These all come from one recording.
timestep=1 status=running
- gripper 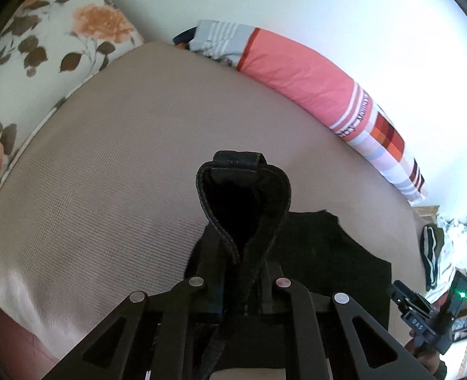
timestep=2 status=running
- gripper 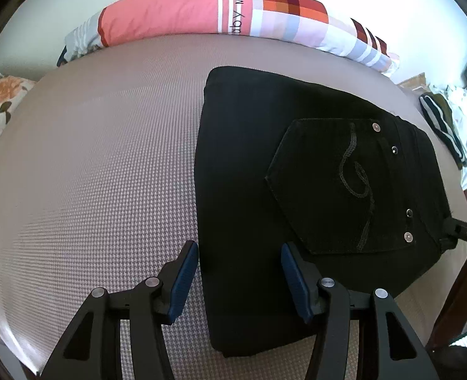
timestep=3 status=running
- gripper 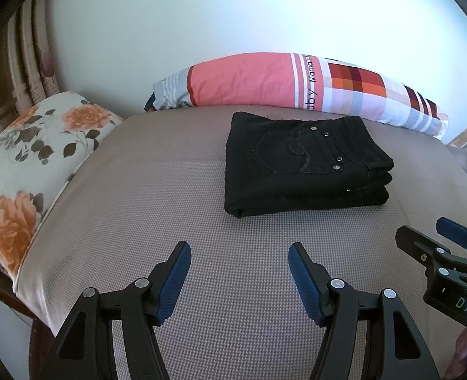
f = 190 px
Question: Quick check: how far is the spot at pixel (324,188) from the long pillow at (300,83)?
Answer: It comes to 32.8 cm.

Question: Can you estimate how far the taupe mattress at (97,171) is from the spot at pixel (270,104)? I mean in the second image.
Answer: Straight line: 16.7 cm.

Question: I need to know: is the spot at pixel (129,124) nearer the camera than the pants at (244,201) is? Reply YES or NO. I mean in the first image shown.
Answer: NO

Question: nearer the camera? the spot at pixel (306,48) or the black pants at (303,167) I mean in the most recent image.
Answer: The nearer one is the black pants at (303,167).

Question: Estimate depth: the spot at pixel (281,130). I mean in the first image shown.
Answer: Maybe 37.2 cm.

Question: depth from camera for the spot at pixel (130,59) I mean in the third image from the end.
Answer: About 30.4 cm from the camera.

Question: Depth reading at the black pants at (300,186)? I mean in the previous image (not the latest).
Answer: The depth is 12.6 cm.

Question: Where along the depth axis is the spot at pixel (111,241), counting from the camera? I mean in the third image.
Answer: That's 23.2 cm.

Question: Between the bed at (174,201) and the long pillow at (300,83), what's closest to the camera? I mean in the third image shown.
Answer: The bed is the nearer one.

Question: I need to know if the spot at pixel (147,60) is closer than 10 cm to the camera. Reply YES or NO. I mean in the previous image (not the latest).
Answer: NO

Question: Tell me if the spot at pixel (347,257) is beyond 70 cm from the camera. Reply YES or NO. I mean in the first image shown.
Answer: NO

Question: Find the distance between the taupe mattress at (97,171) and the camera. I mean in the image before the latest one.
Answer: Its depth is about 15.0 cm.

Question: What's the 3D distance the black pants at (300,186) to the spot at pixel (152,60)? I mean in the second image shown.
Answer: ~31.9 cm

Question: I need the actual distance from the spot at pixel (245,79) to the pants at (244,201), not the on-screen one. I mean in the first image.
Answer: About 41.4 cm.

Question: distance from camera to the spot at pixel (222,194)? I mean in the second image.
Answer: 12.5 cm or so.

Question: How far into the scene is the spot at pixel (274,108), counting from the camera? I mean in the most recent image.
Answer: The depth is 48.0 cm.

